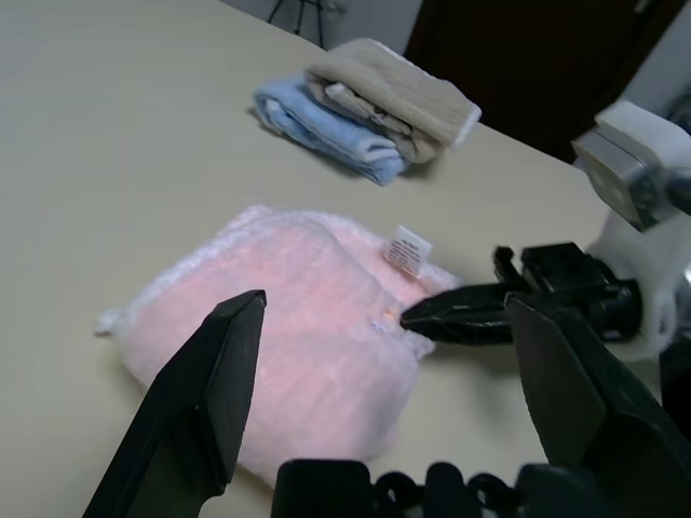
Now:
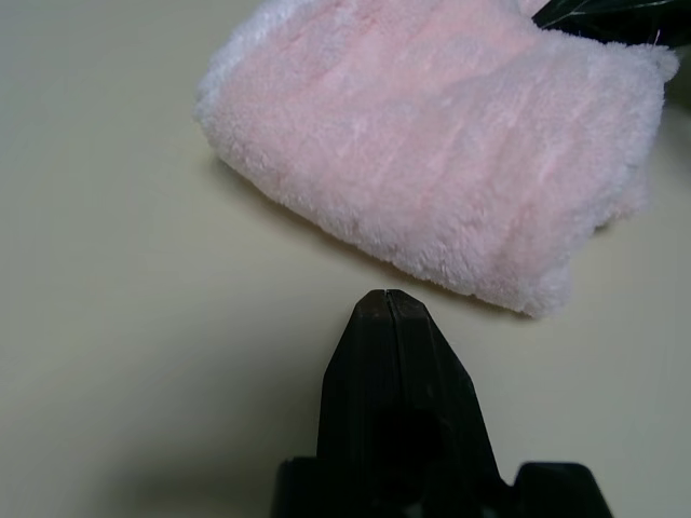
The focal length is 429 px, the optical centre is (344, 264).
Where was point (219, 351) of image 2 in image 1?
out of view
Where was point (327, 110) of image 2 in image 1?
hidden
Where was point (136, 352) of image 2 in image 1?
out of view
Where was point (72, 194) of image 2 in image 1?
out of view
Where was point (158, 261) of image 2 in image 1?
[21, 485]
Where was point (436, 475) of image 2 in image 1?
on the gripper
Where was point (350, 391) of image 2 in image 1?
on the gripper
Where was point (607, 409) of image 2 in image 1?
out of view
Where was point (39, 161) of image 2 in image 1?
out of view
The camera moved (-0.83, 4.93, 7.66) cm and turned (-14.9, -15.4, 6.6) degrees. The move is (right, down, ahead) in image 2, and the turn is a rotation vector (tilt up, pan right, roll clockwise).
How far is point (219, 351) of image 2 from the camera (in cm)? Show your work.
In image 1: out of view, so can't triangulate
Depth by eye ≈ 12.0 cm
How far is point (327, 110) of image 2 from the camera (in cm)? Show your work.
In image 1: hidden, so can't triangulate
Depth by eye ≈ 13.1 cm
